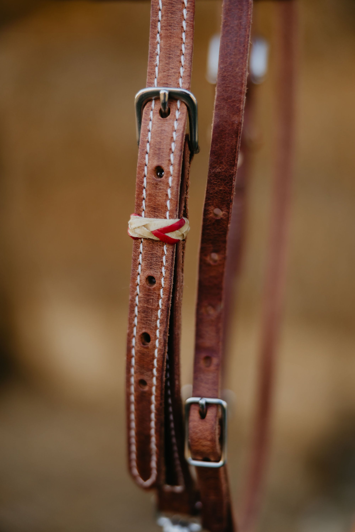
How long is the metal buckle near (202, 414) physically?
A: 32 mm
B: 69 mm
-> A: 32 mm
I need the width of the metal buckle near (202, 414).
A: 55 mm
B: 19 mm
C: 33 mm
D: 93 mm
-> B: 19 mm
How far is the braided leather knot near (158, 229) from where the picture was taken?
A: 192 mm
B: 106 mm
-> A: 192 mm
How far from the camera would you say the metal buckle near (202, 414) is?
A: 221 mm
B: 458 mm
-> A: 221 mm
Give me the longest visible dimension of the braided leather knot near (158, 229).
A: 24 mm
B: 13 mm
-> A: 24 mm
